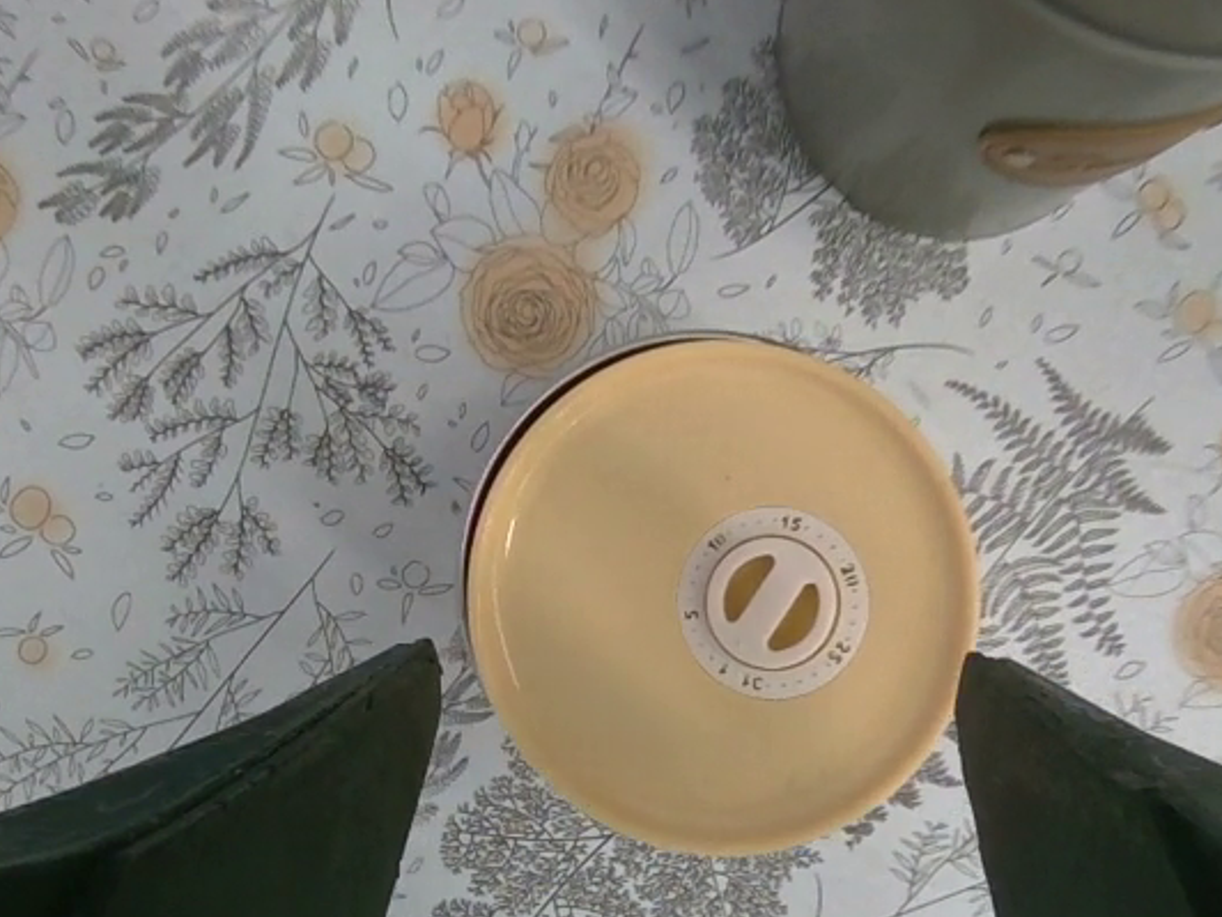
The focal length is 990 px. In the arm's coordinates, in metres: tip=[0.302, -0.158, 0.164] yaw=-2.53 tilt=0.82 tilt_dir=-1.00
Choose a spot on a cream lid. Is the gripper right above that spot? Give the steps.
Cream lid: at (720, 594)
Spot straight below the gripper: (680, 621)
Error right in the picture ≈ 0.008 m
Error up in the picture ≈ 0.006 m
Picture right, in the arm's axes = (cos(yaw), sin(yaw)) = (cos(-2.53), sin(-2.53)) = (-0.819, -0.574)
Picture up, in the arm's axes = (-sin(yaw), cos(yaw)) = (0.574, -0.819)
Move = error right × picture right + error up × picture up = 0.008 × (-0.819, -0.574) + 0.006 × (0.574, -0.819) = (-0.003, -0.010) m
Goal = tip + move = (0.302, -0.158) + (-0.003, -0.010) = (0.299, -0.168) m
Length of the move = √((-0.003)² + (-0.010)²) = 0.010 m
Lined up (within 0.02 m)? 0.010 < 0.02, so yes
